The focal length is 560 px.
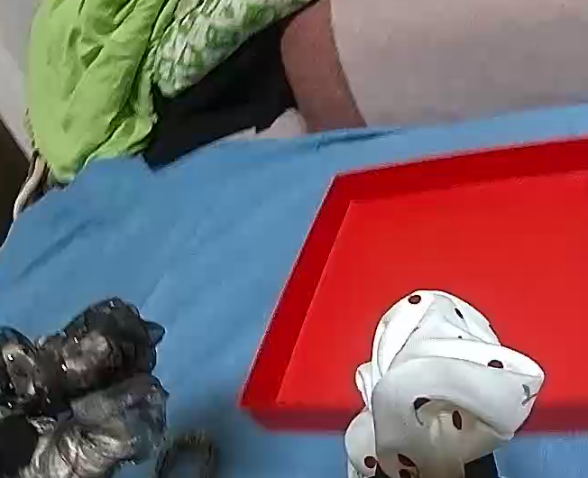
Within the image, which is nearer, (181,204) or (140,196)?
(181,204)

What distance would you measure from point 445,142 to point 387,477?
491mm

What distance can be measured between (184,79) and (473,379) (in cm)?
70.9

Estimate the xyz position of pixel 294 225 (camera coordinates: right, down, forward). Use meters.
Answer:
(0.000, -0.012, 0.529)

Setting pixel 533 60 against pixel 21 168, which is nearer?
pixel 533 60

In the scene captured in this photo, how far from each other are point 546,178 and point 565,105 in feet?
0.52

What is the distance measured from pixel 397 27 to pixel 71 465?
0.52 meters

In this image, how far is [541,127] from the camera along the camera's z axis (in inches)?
19.46

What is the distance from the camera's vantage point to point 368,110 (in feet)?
2.05

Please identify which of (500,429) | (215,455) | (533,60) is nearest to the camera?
(500,429)

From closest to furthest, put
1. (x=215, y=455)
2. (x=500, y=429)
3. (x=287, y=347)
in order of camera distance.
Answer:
(x=500, y=429) → (x=215, y=455) → (x=287, y=347)

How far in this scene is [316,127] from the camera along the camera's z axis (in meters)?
0.68

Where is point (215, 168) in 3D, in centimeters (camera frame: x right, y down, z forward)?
(-10.0, -8.8, 68.6)

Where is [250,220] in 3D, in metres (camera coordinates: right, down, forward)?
(-0.046, -0.019, 0.573)

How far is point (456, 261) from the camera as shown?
388 millimetres

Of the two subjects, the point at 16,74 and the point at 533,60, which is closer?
the point at 533,60

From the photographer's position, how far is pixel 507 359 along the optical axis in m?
0.10

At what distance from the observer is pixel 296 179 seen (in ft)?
1.97

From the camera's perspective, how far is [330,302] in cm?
41.7

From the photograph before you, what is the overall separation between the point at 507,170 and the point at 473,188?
0.110 ft

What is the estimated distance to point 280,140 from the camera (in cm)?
66.9

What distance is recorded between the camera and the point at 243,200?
0.61 metres

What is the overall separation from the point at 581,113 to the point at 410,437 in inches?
19.60
